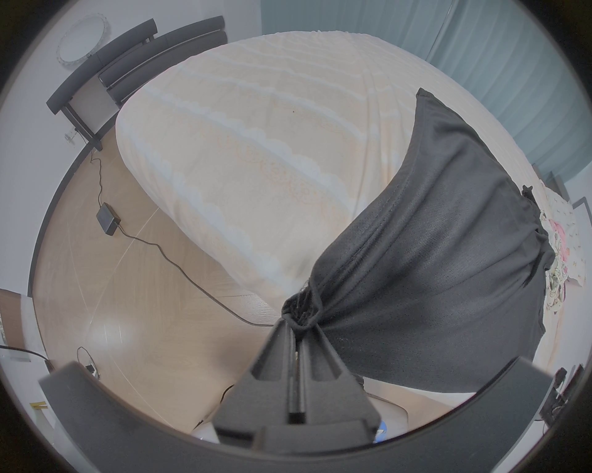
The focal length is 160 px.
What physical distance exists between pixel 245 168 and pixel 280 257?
7.6cm

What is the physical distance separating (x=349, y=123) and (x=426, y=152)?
0.283ft

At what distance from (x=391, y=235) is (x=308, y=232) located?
6.2 centimetres

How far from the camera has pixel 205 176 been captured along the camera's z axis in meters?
0.120

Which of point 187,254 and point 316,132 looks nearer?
point 316,132

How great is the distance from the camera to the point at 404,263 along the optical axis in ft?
0.364

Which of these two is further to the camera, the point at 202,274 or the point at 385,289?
the point at 202,274

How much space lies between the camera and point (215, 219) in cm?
11.7

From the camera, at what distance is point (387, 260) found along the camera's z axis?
110mm

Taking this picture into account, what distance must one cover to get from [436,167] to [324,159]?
115 millimetres

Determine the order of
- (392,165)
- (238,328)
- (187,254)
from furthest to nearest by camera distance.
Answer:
1. (187,254)
2. (238,328)
3. (392,165)

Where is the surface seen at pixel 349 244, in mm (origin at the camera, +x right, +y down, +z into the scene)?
(35, 6, 102)

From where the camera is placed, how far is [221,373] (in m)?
0.414

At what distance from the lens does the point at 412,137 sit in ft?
0.465

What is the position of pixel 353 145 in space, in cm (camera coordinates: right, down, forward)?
(5.4, -8.4, 13.1)

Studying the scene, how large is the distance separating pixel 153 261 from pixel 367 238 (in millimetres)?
742

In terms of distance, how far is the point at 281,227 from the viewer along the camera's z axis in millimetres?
111

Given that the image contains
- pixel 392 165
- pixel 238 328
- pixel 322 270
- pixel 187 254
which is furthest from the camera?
pixel 187 254

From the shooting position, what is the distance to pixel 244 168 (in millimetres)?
120

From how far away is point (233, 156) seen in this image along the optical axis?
0.123 meters

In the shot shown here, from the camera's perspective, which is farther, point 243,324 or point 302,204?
point 243,324

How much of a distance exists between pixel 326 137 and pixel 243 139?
0.076 m

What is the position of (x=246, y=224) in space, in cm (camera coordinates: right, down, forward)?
(-3.6, -0.8, 11.3)
